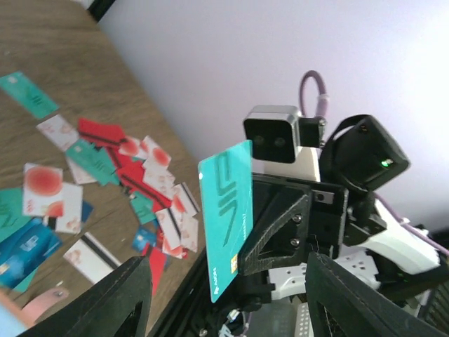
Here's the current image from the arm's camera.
<question>Quick one: lateral offset from the jaws to the blue VIP card at pixel (30, 246), in m? No need to be exact.</question>
<answer>Left by 0.27 m</answer>
<question>Forward distance along the gripper's pointing direction, fingertips to the teal plastic credit card at pixel (225, 172), in m? No need to be exact.</question>
<answer>0.06 m</answer>
<question>How far should I advance the hand so its fingertips are level with the white-pink card at pixel (43, 180), in m? No need to be exact.</question>
<answer>0.31 m</answer>
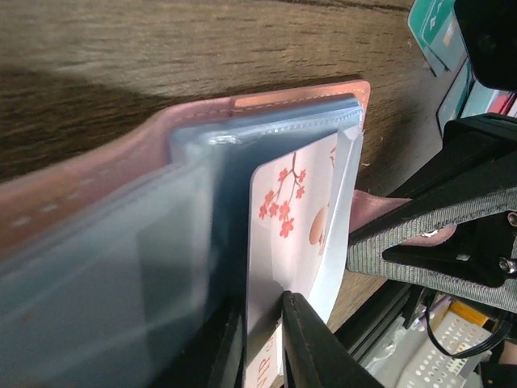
<question>Quick one: lateral offset from the jaws to the teal card at pixel (415, 15), in m? No need to be exact.</question>
<answer>Right by 0.05 m</answer>
<question>Forward distance along the gripper's pointing direction, fingertips to the teal card at pixel (415, 15), in m? No need to be exact.</question>
<answer>0.06 m</answer>
